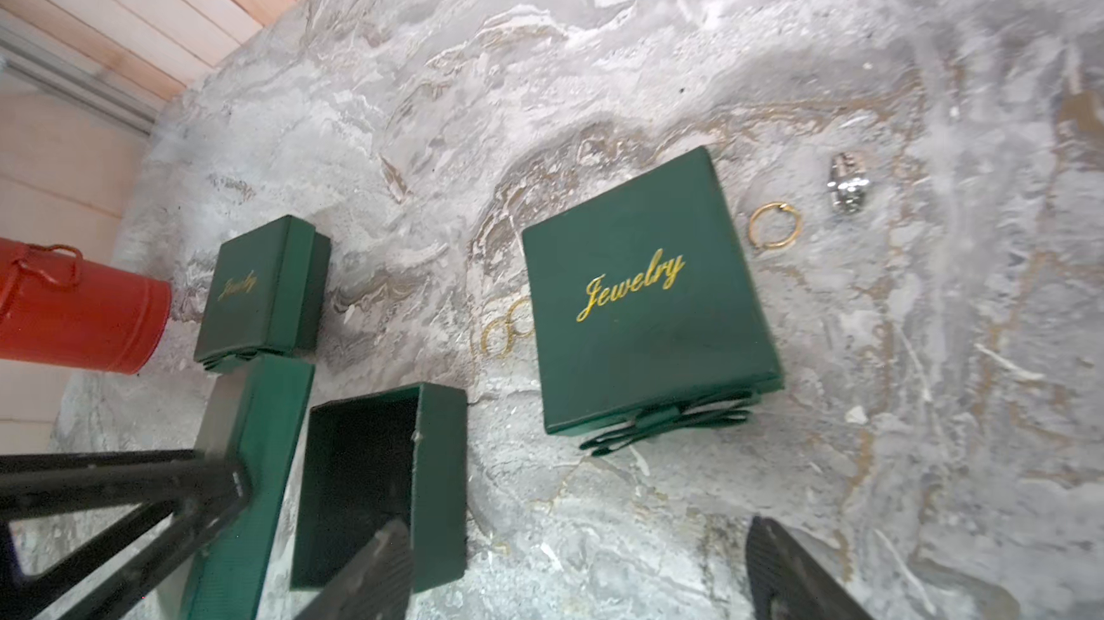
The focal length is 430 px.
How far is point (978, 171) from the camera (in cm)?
15.2
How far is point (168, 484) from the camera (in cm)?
12.8
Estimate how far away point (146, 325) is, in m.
0.398
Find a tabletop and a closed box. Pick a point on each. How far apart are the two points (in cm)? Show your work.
Tabletop: at (989, 388), depth ≈ 13.6 cm
Closed box: at (646, 296), depth ≈ 15.9 cm
Offset in the image plane ≈ 11.0 cm
Depth offset = 15.9 - 13.6 = 2.3 cm
Straight-line distance = √(offset in the image plane² + depth offset²) = √(11.0² + 2.3²) = 11.2 cm
